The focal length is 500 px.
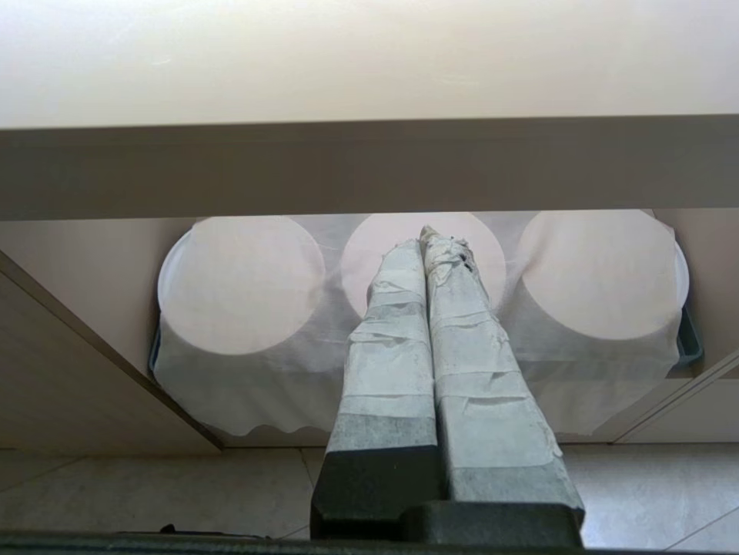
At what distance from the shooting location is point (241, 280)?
0.73 meters

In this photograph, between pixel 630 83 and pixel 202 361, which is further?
pixel 202 361

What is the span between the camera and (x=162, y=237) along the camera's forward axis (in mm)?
756

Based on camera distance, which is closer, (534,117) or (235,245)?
(534,117)

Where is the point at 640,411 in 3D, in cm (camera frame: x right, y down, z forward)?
(46.6, 23.0, 82.7)

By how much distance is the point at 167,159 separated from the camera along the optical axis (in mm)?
321

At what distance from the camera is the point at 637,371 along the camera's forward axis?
68.1 centimetres

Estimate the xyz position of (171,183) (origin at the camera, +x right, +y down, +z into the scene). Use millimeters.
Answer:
(-139, -65, 350)

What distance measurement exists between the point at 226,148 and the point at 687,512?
3.698ft

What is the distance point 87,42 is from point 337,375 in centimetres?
48.5

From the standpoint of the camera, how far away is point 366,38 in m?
0.34

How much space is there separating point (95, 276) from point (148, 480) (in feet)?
2.13

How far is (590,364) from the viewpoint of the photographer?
0.68 metres

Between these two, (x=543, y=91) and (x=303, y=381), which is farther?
(x=303, y=381)

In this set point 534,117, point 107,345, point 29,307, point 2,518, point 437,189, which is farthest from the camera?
point 2,518

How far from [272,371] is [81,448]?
579 millimetres

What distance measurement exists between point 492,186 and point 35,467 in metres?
1.19

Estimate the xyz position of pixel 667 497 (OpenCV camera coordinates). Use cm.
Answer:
(61.2, 45.1, 97.8)

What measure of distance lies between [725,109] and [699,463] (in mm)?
1003

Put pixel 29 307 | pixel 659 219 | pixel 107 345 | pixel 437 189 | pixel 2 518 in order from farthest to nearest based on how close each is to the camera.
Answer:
pixel 2 518
pixel 659 219
pixel 107 345
pixel 29 307
pixel 437 189

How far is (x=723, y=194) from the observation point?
0.36 metres

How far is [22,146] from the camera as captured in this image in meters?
0.31

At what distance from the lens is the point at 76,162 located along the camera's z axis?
322 millimetres
